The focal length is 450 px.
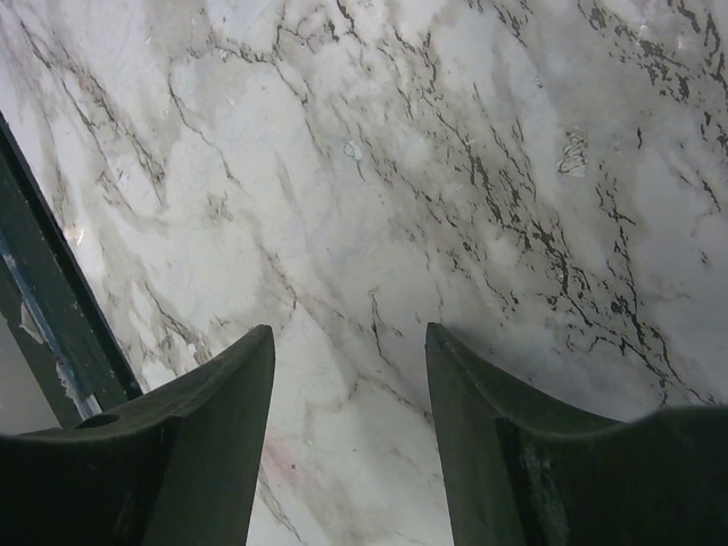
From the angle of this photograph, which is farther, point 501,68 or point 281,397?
point 281,397

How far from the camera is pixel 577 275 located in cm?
12.4

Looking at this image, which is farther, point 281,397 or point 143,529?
point 281,397

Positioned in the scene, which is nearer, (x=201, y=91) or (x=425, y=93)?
(x=425, y=93)

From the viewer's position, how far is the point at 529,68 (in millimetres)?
116

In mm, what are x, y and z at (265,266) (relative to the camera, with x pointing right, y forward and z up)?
(-43, 189, 4)

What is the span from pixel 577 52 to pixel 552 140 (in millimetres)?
21

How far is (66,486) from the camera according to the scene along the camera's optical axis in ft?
0.17

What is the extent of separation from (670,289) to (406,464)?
116 mm

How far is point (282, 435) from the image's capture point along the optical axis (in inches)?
8.53

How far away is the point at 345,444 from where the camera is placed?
0.640 ft

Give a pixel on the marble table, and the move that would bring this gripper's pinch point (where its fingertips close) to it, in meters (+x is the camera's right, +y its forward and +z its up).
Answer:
[455,171], offset (0.033, -0.015, 0.051)

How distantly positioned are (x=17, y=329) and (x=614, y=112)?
0.43 m

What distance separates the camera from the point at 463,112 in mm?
128

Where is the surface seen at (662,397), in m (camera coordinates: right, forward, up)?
(0.082, 0.122, -0.034)

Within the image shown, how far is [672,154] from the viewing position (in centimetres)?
10.5

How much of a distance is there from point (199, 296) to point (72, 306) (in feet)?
0.48

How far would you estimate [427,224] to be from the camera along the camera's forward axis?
14.4 cm
